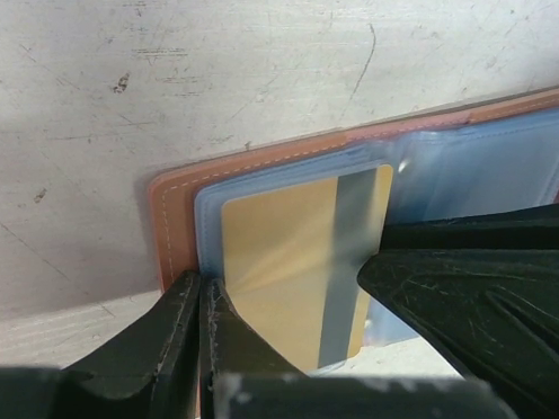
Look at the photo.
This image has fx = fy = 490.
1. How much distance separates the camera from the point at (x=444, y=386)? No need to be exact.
3 cm
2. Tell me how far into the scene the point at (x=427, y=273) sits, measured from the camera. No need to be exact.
15 cm
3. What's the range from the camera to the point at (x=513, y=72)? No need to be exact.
16 cm
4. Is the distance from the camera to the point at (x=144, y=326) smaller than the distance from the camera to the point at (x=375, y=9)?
yes
